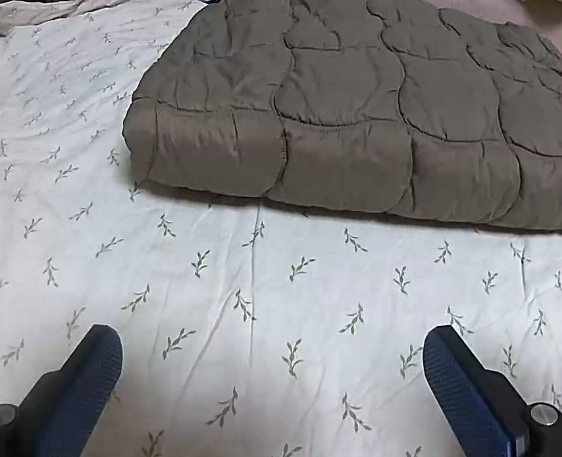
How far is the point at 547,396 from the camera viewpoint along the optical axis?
0.23 meters

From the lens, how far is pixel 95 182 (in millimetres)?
353

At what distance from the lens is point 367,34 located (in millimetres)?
361

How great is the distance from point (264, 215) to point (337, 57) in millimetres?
152

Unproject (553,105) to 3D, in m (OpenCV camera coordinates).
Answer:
(0.276, -0.121, 0.329)

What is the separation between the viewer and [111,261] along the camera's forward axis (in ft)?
0.98

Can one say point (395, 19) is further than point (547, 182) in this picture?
Yes

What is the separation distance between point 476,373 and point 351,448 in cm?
16.2

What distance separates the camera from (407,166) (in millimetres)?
296

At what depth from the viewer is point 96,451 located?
204 mm

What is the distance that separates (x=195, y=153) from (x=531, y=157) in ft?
0.91

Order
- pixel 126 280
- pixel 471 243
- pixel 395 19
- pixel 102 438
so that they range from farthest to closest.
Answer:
1. pixel 395 19
2. pixel 471 243
3. pixel 126 280
4. pixel 102 438

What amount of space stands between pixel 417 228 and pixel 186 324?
20.9cm

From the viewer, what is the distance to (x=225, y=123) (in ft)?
0.95

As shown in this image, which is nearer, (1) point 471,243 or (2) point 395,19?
(1) point 471,243

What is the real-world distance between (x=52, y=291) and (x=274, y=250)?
0.18 metres

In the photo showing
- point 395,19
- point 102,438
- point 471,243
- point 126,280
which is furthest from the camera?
point 395,19

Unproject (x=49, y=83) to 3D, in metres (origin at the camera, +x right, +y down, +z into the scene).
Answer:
(-0.332, -0.206, 0.488)

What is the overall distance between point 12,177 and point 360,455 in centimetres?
40.3

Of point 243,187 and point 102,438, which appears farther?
point 243,187

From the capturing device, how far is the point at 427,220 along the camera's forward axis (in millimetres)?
349

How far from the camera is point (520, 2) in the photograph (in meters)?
0.56

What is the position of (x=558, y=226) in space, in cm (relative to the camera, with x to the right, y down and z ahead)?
(26.2, 0.0, 31.8)
